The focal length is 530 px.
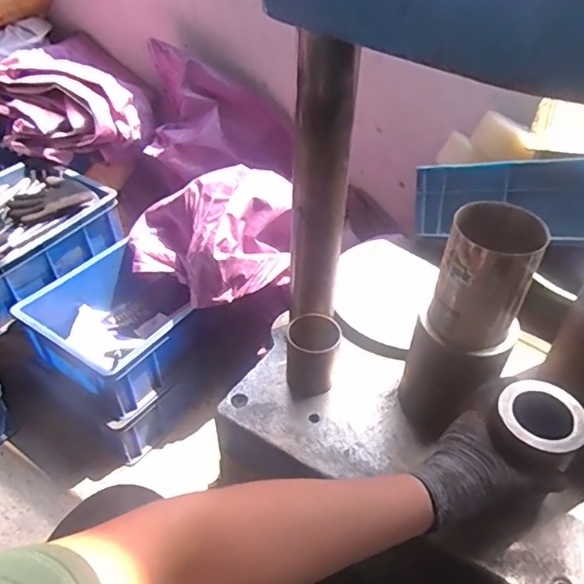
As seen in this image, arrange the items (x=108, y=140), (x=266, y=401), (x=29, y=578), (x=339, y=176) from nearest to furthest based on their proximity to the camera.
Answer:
(x=29, y=578) → (x=339, y=176) → (x=266, y=401) → (x=108, y=140)

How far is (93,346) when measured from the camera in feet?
3.793

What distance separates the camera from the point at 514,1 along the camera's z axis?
1.137 feet

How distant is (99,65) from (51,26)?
13.4 centimetres

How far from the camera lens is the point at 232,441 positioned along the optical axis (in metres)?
0.723

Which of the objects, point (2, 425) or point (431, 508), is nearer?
point (431, 508)

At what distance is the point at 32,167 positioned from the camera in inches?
47.88

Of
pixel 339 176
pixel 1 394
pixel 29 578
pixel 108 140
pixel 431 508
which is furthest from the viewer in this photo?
pixel 108 140

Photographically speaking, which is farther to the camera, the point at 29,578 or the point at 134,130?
the point at 134,130

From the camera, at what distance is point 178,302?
3.904 feet

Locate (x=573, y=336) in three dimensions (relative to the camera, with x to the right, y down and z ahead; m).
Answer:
(0.356, 0.056, 0.666)

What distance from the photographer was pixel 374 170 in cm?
124.5

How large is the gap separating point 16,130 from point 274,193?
65.4 centimetres

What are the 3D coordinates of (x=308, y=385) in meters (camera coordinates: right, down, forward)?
(0.022, 0.126, 0.703)

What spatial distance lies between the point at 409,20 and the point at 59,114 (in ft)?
3.289

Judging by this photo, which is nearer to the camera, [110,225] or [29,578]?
[29,578]

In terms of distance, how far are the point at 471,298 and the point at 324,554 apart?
11.05 inches

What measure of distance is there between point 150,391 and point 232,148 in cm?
58.4

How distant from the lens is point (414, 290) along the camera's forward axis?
36.42 inches

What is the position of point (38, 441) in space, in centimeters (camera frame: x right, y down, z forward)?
(-54.9, 32.3, 114.6)

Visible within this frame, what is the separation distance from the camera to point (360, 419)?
0.669 meters

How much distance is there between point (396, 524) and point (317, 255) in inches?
13.13

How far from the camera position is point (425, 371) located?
2.143 feet
